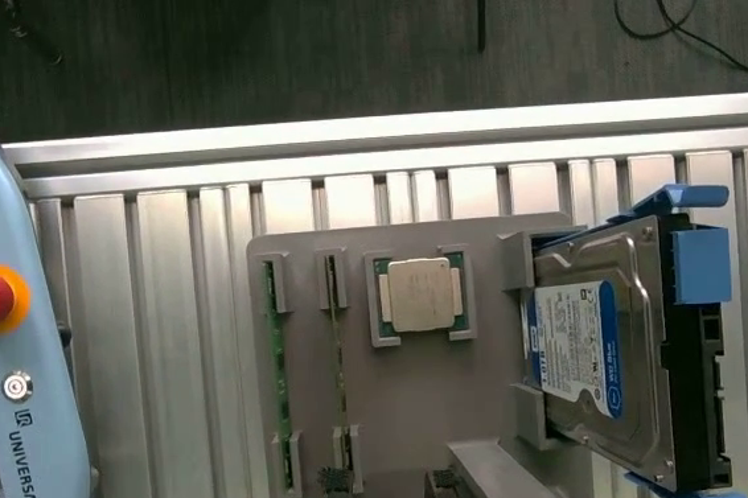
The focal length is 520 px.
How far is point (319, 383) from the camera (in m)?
0.327
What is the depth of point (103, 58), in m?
1.153
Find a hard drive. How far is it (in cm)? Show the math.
Location: (623, 309)
Endpoints: (625, 222), (627, 468)
Apparent size = √((627 − 625)² + (468 − 222)²) = 246 px
True size ≈ 10.0 cm
Distance = focal length × true size ÷ apparent size = 520 × 10.0 ÷ 246 = 21.1 cm
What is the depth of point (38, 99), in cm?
114.6
